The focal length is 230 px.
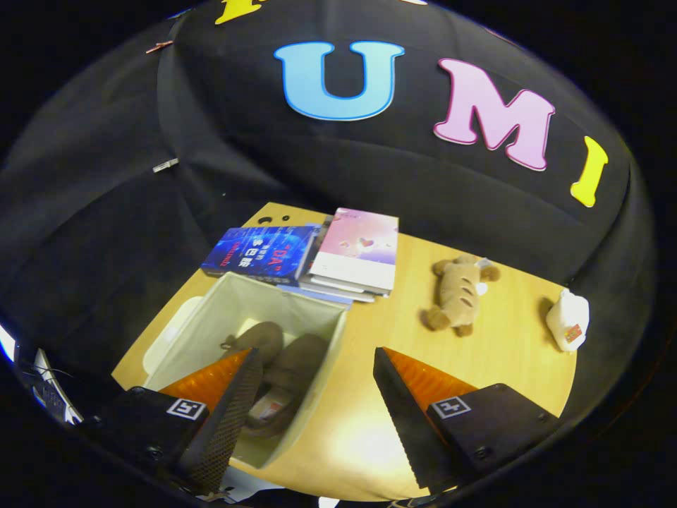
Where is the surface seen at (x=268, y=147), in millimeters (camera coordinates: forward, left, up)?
(666, 225, 410)

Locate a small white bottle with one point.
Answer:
(568, 321)

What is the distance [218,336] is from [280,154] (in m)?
0.640

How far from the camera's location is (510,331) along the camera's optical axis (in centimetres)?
41.5

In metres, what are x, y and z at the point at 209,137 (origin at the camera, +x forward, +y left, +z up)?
(0.663, 0.472, 0.512)

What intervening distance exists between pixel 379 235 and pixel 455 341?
0.325 metres

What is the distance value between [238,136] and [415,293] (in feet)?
2.611

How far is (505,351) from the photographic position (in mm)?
377

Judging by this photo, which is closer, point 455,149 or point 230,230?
point 455,149

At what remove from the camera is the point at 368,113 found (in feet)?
1.623

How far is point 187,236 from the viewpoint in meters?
0.842

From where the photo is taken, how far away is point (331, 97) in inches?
18.95

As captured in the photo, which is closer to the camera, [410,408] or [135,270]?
[410,408]

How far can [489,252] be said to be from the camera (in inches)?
26.13

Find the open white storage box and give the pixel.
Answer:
[336, 346]

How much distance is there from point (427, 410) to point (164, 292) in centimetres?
105.2

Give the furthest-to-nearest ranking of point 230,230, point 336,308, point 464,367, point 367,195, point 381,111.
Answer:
point 367,195 → point 230,230 → point 381,111 → point 464,367 → point 336,308

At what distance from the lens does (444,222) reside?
2.169 ft

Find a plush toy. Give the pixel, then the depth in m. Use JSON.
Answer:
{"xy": [457, 293], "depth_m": 0.441}

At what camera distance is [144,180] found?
59.9 centimetres
